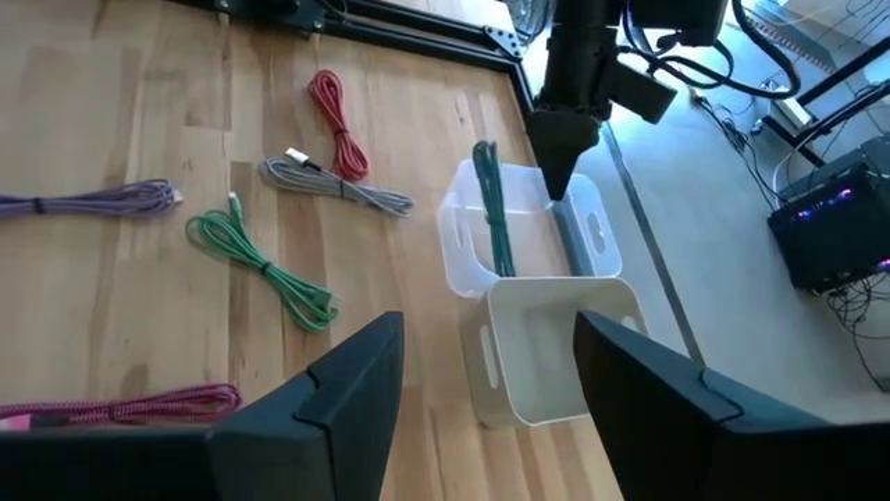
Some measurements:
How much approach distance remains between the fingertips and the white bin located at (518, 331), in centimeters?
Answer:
35.7
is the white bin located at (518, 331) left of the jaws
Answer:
Nope.
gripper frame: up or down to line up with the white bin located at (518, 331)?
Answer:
down
